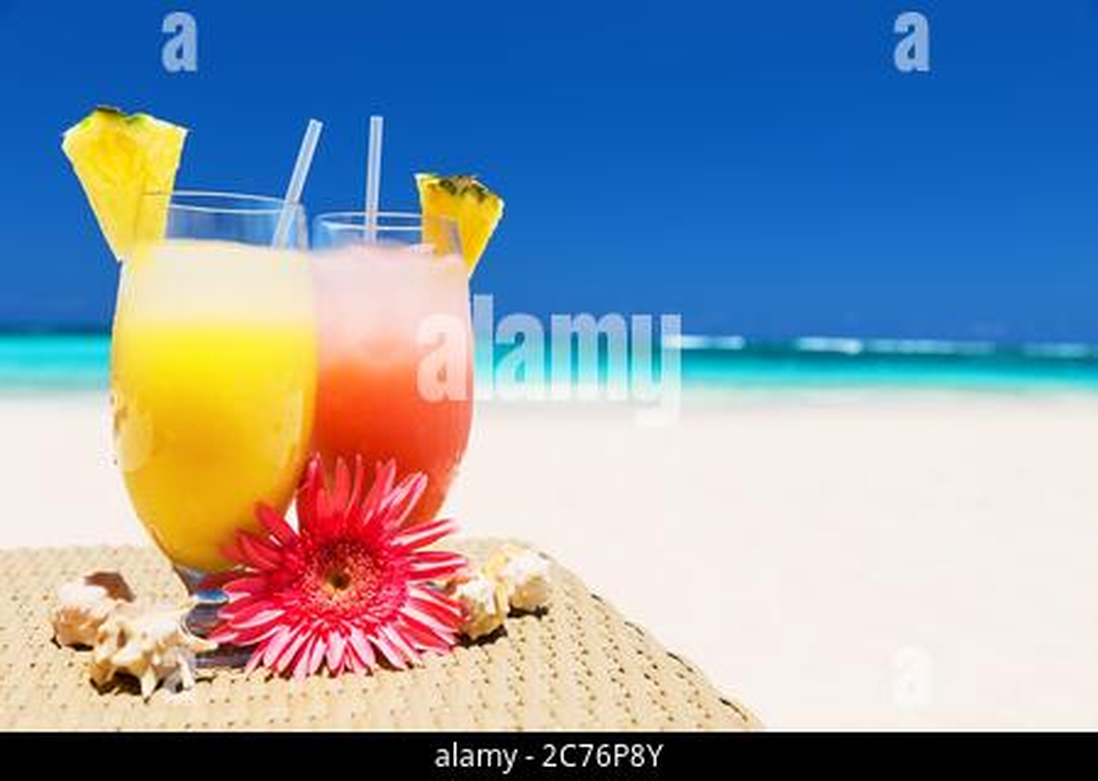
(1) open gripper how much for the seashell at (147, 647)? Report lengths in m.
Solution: 0.043
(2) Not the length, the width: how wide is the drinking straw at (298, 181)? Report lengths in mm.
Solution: 5
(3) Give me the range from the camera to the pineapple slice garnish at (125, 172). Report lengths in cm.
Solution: 82.4
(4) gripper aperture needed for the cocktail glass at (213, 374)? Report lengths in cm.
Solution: 7.7
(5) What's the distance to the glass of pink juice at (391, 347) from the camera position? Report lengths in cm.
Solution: 87.0
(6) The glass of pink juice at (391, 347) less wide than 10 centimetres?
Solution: Yes
